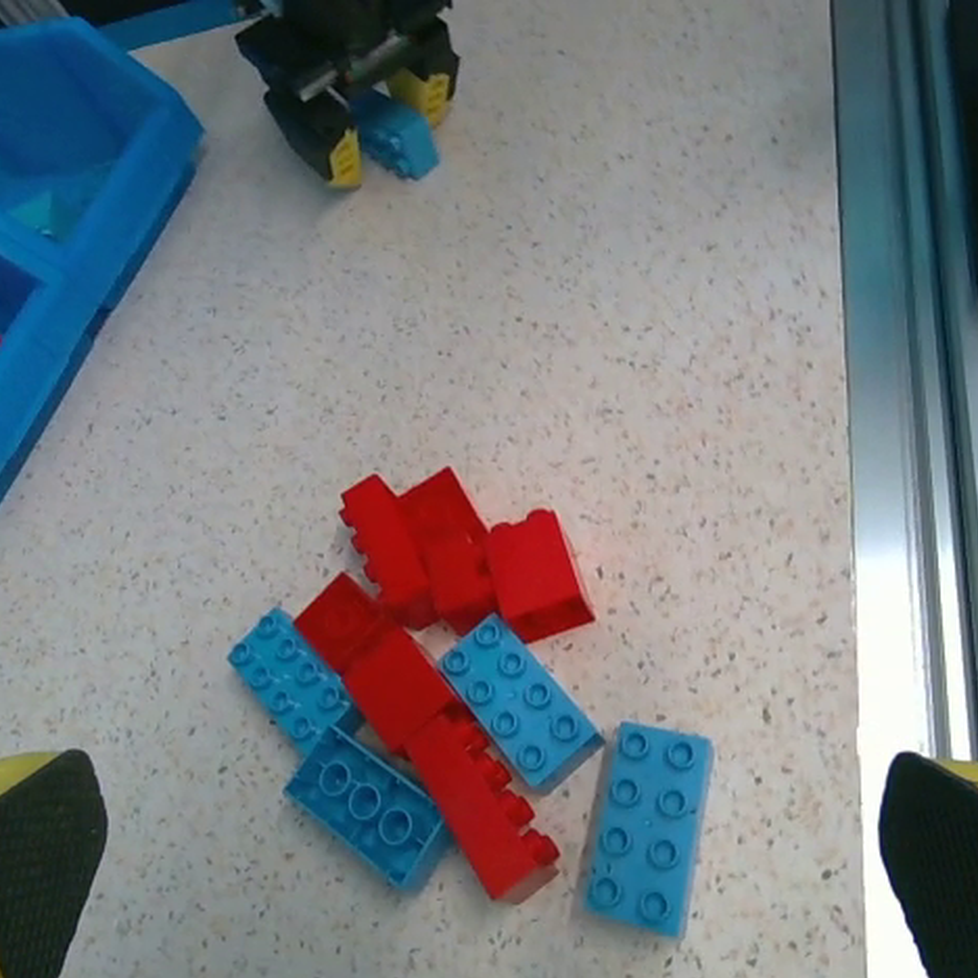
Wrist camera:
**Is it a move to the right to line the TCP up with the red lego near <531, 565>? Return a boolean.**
true

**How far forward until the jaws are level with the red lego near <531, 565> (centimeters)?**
20.4 centimeters

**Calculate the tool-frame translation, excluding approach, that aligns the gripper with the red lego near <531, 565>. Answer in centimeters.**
right: 1.6 centimeters, down: 9.3 centimeters

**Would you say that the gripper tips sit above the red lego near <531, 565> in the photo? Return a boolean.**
false

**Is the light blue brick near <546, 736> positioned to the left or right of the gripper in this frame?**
right

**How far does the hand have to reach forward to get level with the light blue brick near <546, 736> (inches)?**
6.2 inches

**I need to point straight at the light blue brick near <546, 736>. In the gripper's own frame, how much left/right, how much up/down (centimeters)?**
right: 2.1 centimeters, down: 13.8 centimeters

